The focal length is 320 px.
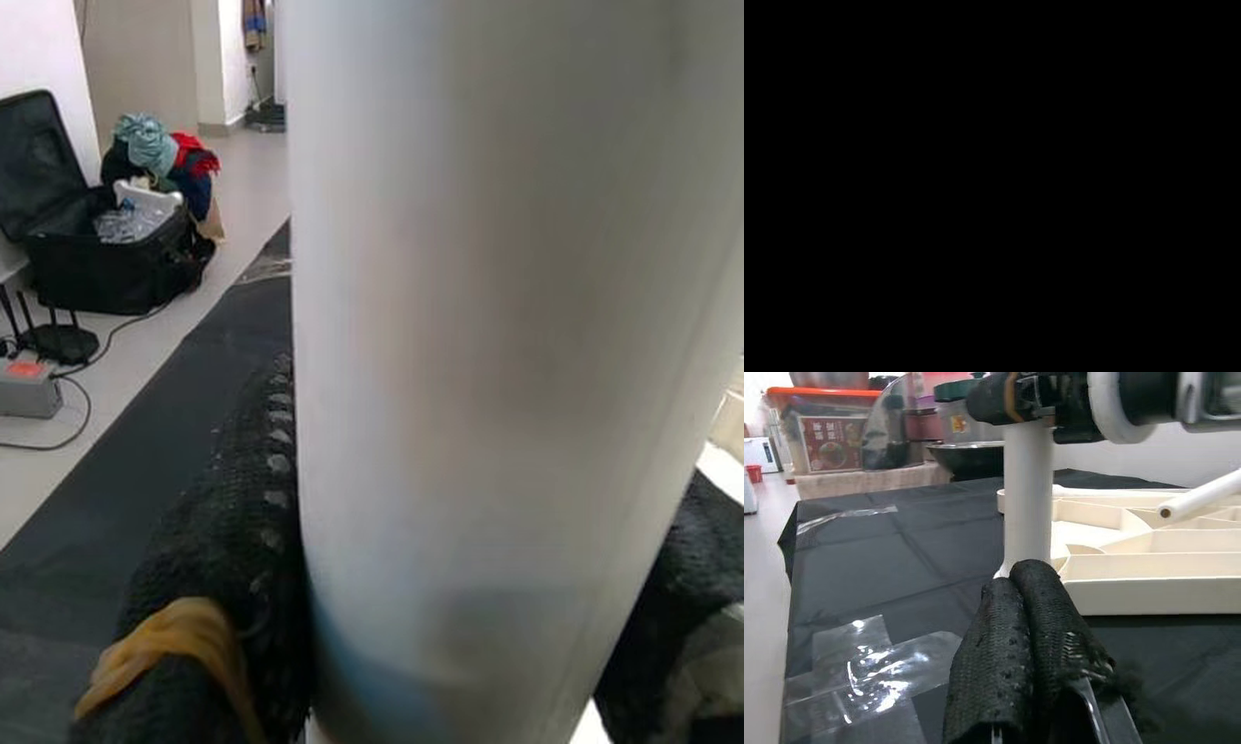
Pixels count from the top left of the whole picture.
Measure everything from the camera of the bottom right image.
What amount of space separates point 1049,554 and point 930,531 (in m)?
0.299

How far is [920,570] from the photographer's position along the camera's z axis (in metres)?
0.354

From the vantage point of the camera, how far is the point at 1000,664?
5.8 cm

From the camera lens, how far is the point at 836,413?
0.986 meters

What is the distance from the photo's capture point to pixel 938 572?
347mm

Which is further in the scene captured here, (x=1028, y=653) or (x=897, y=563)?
(x=897, y=563)

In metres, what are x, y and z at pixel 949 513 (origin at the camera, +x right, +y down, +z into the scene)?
(-0.084, -0.078, 0.559)

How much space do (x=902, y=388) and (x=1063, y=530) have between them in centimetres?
98.1

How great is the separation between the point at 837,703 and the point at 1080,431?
0.675 ft

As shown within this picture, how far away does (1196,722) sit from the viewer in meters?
0.171

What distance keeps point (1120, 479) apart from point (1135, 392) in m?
0.774

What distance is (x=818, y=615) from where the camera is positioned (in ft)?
0.897

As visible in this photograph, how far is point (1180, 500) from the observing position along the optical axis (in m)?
0.354

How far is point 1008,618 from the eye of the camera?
0.067 meters

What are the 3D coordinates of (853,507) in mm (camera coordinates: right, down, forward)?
(-278, -96, 607)

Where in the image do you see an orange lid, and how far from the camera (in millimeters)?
[830,392], 965 millimeters

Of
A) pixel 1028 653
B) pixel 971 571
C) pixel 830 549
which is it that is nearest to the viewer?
pixel 1028 653

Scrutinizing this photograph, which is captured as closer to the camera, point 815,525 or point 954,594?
point 954,594

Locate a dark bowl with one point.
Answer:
(969, 454)
